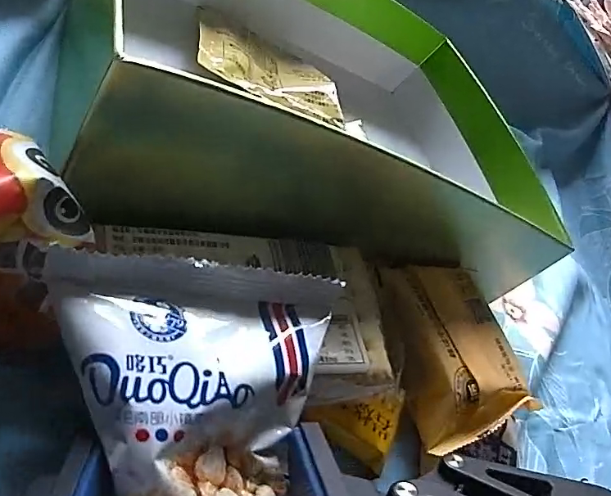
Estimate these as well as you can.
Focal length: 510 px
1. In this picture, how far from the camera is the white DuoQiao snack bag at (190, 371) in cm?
10.4 cm.
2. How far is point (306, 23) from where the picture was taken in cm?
33.1 cm.
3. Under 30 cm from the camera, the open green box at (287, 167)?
Yes.
